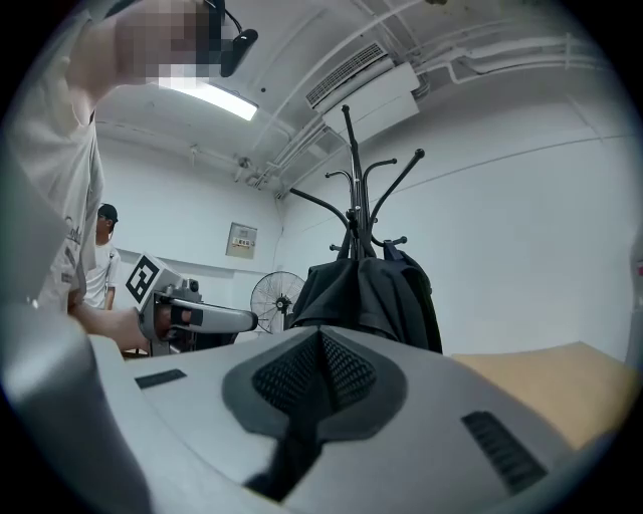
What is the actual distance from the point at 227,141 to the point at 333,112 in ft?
5.29

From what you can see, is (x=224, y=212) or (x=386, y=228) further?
(x=224, y=212)

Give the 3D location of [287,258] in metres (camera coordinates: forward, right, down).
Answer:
(2.512, -0.586, 0.086)

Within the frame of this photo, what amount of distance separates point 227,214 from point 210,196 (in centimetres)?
40.3

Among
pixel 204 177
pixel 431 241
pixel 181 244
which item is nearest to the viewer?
pixel 431 241

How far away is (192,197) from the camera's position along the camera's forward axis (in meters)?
1.79

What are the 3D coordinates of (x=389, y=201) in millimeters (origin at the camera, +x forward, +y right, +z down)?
(1392, 660, -518)

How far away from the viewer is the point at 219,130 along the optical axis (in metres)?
1.53

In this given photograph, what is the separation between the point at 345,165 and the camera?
1.86m

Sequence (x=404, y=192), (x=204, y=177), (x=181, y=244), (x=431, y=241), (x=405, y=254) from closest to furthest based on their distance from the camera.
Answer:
(x=405, y=254)
(x=431, y=241)
(x=404, y=192)
(x=181, y=244)
(x=204, y=177)

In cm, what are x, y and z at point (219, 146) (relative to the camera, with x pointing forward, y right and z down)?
(175.9, -157.0, -163.7)

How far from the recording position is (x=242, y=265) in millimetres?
2263

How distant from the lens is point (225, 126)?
150.9 centimetres

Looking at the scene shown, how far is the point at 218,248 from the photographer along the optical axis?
2.03m

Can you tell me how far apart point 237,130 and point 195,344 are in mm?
2555

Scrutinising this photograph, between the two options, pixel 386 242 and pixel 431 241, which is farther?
pixel 431 241

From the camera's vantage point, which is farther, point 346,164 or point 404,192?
point 346,164

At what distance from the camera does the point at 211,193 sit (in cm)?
200.6

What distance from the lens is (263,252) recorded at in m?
2.56

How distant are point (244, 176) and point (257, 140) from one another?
889mm

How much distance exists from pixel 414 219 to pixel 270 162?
2.27m

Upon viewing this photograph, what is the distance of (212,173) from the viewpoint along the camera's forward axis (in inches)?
79.49

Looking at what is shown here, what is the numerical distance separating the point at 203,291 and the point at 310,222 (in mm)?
1893
